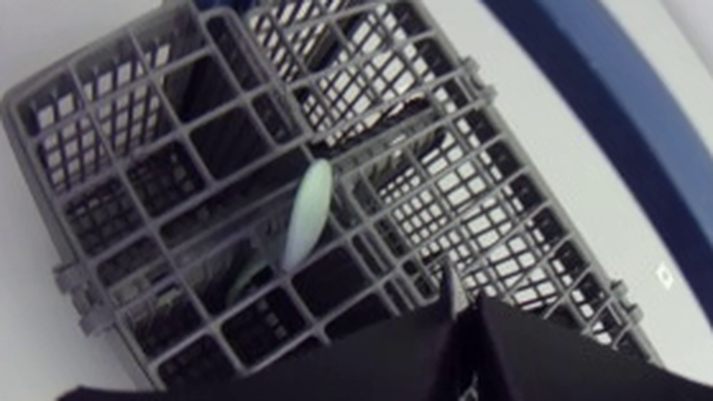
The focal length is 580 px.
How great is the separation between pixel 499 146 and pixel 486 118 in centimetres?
1.1

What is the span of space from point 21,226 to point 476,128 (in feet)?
0.661

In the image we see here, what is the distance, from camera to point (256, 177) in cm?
16.0

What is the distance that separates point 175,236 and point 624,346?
162 millimetres

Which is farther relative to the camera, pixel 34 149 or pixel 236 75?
pixel 236 75

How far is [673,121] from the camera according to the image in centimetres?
8.0

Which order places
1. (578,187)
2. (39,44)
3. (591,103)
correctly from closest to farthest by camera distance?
(591,103), (39,44), (578,187)

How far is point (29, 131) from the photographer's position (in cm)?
13.9

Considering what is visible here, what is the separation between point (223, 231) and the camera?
15.2cm

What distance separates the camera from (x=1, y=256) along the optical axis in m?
0.224

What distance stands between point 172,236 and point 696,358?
39.0 cm

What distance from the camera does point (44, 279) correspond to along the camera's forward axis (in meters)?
0.230

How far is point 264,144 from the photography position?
0.160 meters

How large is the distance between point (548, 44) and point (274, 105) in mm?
98

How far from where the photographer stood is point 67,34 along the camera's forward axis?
0.877 feet

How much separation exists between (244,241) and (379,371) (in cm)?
9.3

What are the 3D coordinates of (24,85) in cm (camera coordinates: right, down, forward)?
(-9.0, -2.8, 13.5)

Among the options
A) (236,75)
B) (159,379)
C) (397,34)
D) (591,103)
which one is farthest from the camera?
(397,34)

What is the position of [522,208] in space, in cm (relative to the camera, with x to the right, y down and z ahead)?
(5.9, 0.3, 20.1)

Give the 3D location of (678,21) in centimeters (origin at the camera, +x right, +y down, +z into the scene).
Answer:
(34.0, -19.2, 53.3)

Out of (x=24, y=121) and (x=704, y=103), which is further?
(x=704, y=103)

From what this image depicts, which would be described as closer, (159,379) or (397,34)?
(159,379)

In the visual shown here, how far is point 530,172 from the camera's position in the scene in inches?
7.77
